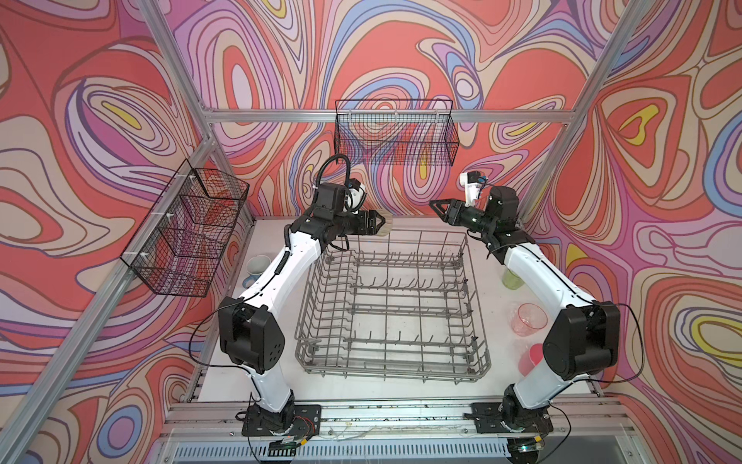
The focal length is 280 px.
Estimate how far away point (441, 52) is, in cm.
82.7
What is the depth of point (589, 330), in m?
0.515
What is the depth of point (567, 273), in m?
0.985
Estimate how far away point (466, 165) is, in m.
1.110
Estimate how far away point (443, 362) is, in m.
0.837
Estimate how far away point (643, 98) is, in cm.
71.5
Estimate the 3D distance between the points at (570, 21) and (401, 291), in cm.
90.4
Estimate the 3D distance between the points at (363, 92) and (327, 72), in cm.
12.1
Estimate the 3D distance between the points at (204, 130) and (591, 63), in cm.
121.2
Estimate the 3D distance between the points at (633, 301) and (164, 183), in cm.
126.4
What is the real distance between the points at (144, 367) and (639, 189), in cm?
130.5
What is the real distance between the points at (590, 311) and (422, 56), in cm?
78.5
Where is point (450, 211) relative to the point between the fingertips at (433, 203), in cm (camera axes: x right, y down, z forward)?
2.5, 3.3, -8.1
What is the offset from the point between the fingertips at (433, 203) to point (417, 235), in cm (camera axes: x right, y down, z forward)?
-2.1, 8.9, 16.8
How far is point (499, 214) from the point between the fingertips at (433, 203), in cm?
21.1
